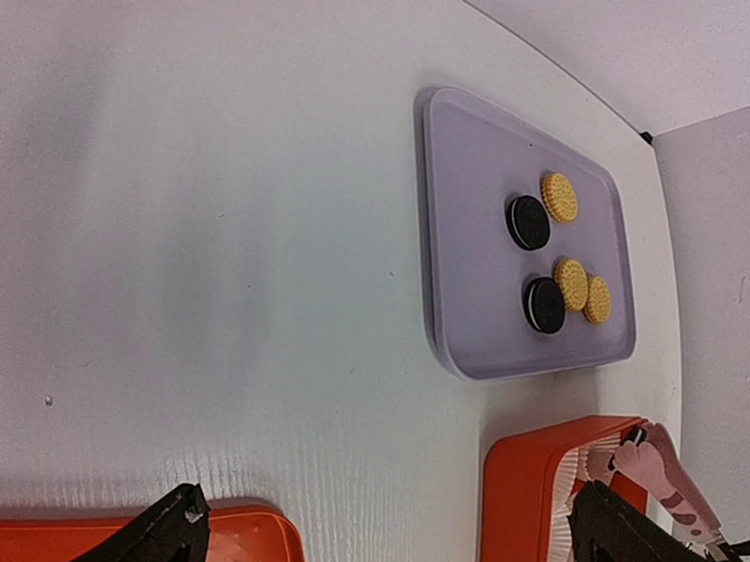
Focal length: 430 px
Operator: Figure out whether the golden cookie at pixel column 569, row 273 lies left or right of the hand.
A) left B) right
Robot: B
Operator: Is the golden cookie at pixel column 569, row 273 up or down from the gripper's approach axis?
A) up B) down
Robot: B
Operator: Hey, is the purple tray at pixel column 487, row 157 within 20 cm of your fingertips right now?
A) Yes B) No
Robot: B
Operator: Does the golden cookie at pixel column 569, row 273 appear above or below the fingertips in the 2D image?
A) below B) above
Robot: B
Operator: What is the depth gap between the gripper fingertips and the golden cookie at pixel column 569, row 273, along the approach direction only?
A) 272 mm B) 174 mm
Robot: A
